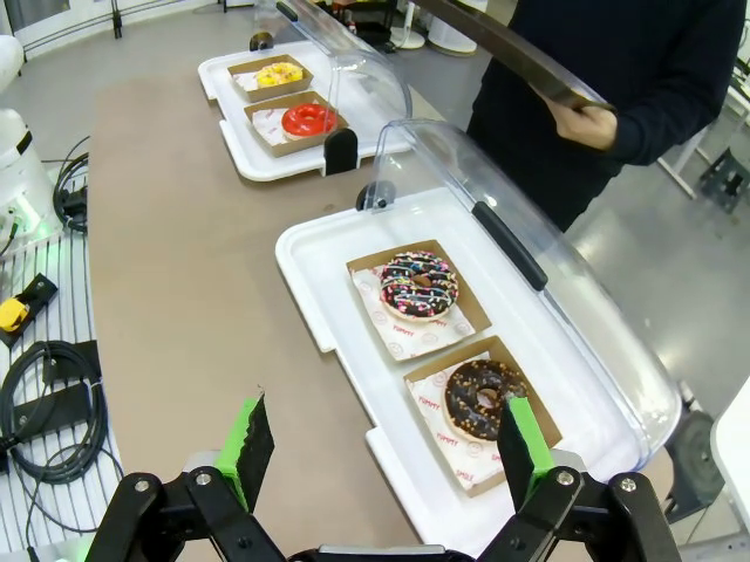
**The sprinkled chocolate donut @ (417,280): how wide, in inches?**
Probably around 3.6 inches.

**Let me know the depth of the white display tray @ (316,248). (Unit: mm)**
The depth is 540 millimeters.

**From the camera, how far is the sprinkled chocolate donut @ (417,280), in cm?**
Depth: 49.8 centimeters.

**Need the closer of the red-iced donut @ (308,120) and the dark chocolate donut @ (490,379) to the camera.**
The dark chocolate donut, I think.

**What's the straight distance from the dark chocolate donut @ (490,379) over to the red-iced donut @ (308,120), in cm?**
That's roughly 50.1 centimeters.

